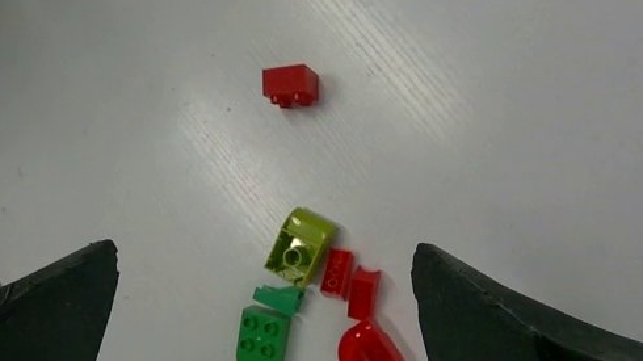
1. In this gripper camera view, is the red lego near 289,87 too wide to fit between fingers that open to 4cm? Yes or no?
No
2. is the red lego near 289,87 down or up from the green lego near 263,336 in the frame
up
